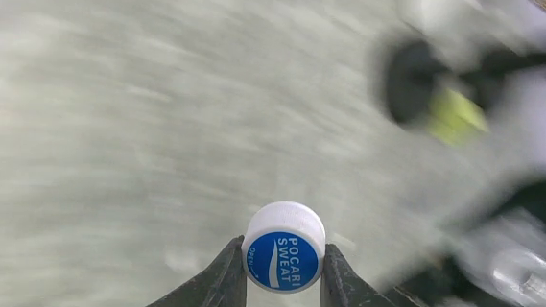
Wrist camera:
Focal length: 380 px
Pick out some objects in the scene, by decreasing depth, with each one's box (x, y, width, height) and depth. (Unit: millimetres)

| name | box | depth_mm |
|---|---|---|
| yellow object | [428, 89, 60, 57] | 478 |
| black chair caster wheel | [384, 40, 65, 85] | 429 |

